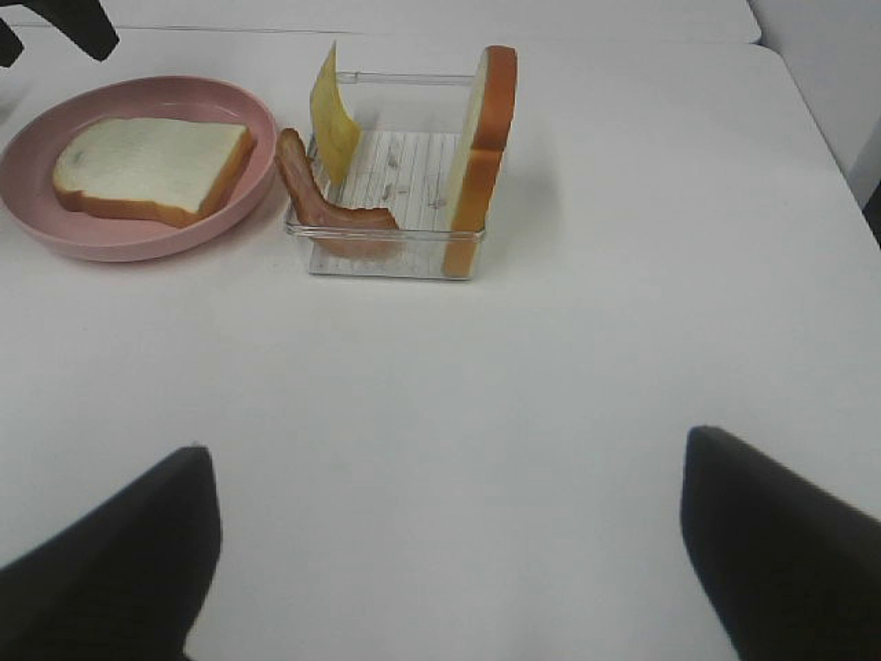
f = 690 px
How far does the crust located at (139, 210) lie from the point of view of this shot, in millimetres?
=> It's roughly 501 millimetres from the lens.
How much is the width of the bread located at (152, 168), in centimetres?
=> Best guess: 13.4 centimetres.
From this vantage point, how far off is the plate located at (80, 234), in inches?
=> It's 19.7 inches away.
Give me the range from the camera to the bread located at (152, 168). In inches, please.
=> Close to 20.3 inches.
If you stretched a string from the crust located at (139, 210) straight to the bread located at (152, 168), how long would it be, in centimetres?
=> Approximately 3.6 centimetres.
